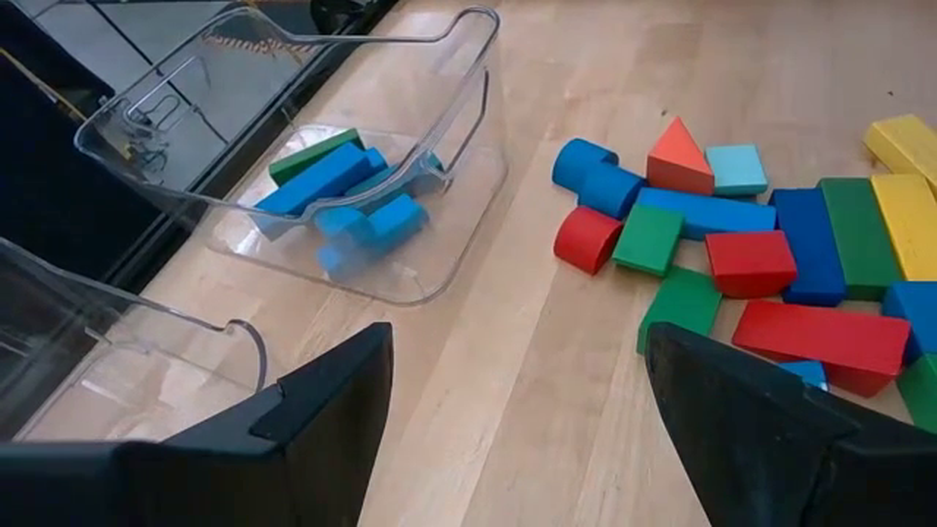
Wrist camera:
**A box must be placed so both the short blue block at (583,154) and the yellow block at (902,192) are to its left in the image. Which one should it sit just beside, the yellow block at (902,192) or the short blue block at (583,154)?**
the yellow block

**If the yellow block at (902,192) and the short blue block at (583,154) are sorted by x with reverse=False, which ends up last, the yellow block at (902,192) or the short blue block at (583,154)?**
the yellow block

